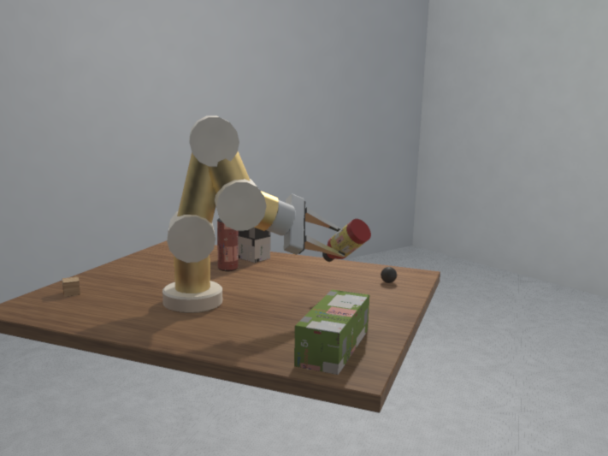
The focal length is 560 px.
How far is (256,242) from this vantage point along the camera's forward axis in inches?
59.87

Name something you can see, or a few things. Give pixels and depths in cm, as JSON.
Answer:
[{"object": "box", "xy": [331, 331], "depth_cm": 89.4}, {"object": "can", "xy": [227, 247], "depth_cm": 142.8}, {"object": "bottle", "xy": [348, 239], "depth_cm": 120.2}, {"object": "ball", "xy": [388, 275], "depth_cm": 136.0}]

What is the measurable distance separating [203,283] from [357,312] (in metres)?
0.36

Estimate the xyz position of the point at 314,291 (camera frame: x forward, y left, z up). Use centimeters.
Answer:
(130.8, -2.4, -14.7)

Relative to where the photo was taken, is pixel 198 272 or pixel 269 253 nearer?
pixel 198 272

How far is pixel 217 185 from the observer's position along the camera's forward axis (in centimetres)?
111.3

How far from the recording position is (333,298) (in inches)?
41.22

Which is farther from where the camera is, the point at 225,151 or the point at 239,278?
the point at 239,278

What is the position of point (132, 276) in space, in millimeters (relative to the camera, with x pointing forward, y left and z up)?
(1385, 422, -120)

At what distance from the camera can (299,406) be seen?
7.948 feet

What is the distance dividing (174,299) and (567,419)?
1.96m

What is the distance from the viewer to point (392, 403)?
2470mm

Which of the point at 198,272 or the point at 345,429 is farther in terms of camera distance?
the point at 345,429

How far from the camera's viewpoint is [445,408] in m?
2.44

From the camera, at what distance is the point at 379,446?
7.071 ft

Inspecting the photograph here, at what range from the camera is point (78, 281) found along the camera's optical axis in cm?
124.0

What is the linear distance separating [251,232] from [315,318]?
0.61m

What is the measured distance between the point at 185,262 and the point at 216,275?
0.928 feet
